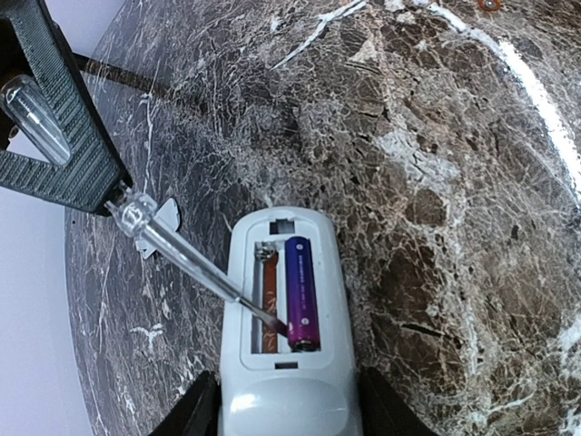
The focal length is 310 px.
Q: The spot at pixel (x=391, y=336) — depth? In centimeters, please.
A: Approximately 12.0 cm.
Q: What depth would a depth sensor at the camera report for the spot at pixel (x=519, y=344)? In centimeters, please.
A: Approximately 8.6 cm.
Q: Can you see whether the spot at pixel (x=123, y=402) or the spot at pixel (x=200, y=180) is farther from the camera?
A: The spot at pixel (x=123, y=402).
Q: Calculate the distance from the spot at pixel (x=123, y=402) to the spot at pixel (x=391, y=336). In centimeters, please.
A: Approximately 32.5 cm.
Q: Nearer to camera: the spot at pixel (x=389, y=27), or the spot at pixel (x=164, y=200)?
A: The spot at pixel (x=389, y=27).
Q: What is the distance between the camera and the spot at pixel (x=99, y=329)? In centimeters, please.
A: Approximately 33.4 cm.
